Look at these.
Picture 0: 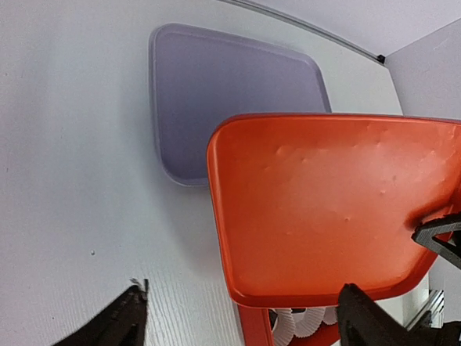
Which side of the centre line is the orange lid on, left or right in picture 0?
right

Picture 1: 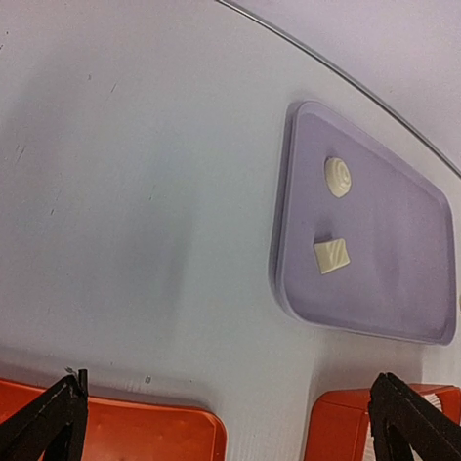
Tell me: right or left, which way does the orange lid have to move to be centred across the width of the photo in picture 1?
right

